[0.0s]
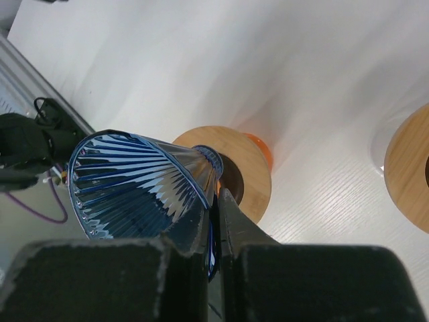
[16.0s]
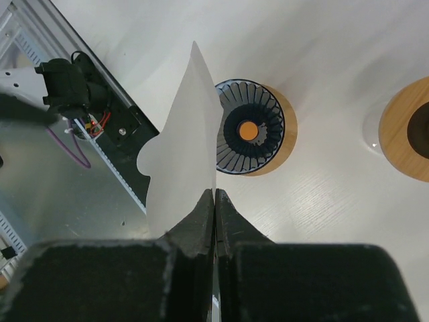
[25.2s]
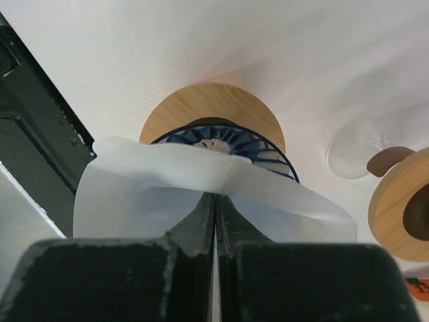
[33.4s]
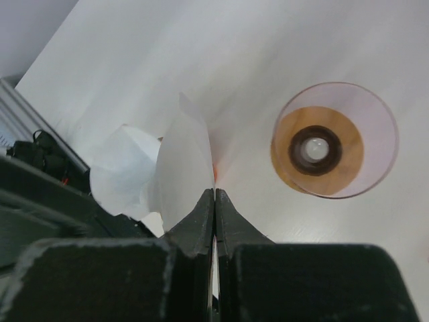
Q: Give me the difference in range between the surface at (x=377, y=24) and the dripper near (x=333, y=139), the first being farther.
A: about 135 millimeters
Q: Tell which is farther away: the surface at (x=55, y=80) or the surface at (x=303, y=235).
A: the surface at (x=55, y=80)
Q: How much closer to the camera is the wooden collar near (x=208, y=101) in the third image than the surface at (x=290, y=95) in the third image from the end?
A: 256 millimeters
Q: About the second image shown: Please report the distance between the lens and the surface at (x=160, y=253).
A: about 33 millimeters
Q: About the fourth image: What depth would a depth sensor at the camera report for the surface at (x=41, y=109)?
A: about 648 millimeters
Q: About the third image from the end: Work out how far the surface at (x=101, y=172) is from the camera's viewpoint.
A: about 570 millimeters
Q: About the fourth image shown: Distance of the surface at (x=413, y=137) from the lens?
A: about 450 millimeters
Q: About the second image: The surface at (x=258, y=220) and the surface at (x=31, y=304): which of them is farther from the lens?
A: the surface at (x=258, y=220)
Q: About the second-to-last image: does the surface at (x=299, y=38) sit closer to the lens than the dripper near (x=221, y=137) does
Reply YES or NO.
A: NO
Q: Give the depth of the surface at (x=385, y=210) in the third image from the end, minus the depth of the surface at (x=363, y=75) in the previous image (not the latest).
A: 109 millimeters
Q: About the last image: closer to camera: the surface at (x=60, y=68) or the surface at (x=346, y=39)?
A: the surface at (x=346, y=39)
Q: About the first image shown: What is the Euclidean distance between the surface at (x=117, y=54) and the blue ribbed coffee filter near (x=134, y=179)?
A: about 352 millimeters
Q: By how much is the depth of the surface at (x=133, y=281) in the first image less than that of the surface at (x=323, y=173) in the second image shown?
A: 423 millimeters
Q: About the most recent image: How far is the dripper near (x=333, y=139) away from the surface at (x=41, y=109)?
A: about 674 millimeters
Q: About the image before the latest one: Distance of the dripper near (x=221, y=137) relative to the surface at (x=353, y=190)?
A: about 320 millimeters
